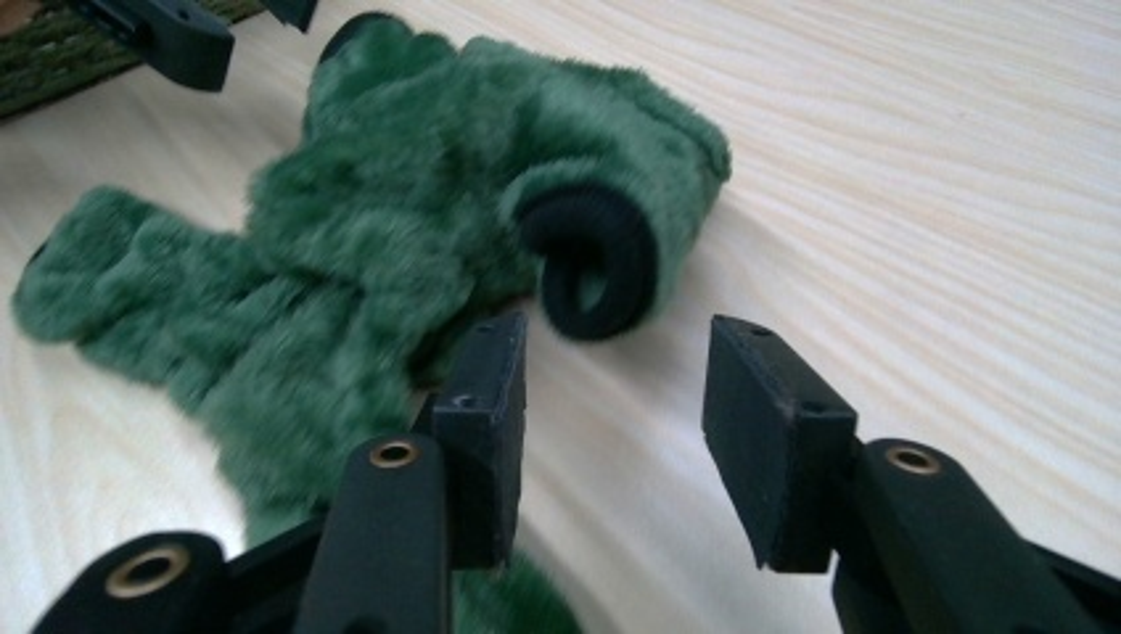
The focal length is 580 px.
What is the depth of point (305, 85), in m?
0.284
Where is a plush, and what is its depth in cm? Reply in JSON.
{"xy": [501, 173], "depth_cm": 17.2}
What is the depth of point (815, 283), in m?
0.193
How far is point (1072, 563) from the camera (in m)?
0.060
